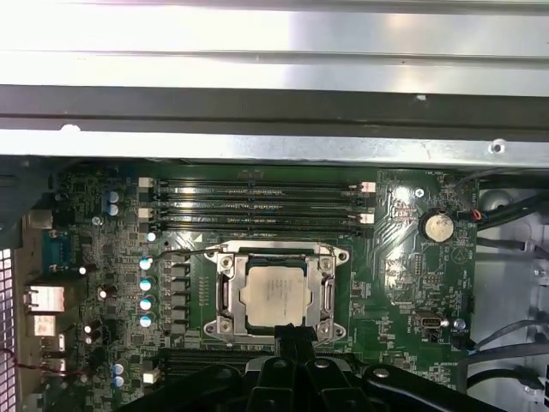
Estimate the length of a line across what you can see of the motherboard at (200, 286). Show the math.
Physical span ~ 30.8 cm
Opposite edges: (27, 286), (472, 286)
Span in the image = 472 - 27 = 445 px
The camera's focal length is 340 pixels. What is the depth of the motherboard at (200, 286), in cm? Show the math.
Distance from the camera = focal length * physical span / span in the image = 340 * 30.8 / 445 = 23.5 cm
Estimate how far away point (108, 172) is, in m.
0.243
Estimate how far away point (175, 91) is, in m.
0.091
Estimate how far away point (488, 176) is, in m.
0.255
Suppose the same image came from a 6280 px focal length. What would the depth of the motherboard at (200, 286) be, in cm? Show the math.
Distance from the camera = focal length * physical span / span in the image = 6280 * 30.8 / 445 = 434.7 cm
